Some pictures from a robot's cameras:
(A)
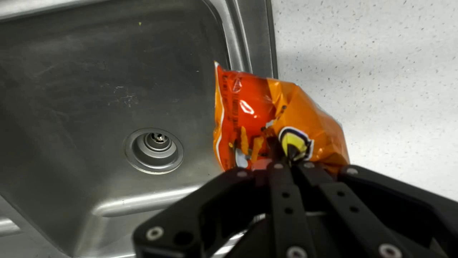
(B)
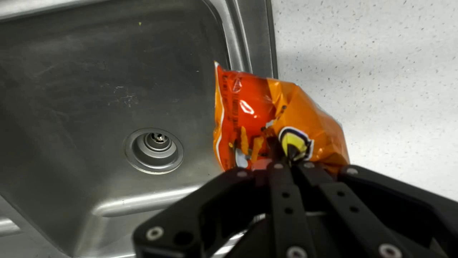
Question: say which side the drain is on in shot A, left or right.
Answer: left

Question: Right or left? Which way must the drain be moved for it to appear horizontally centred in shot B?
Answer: right

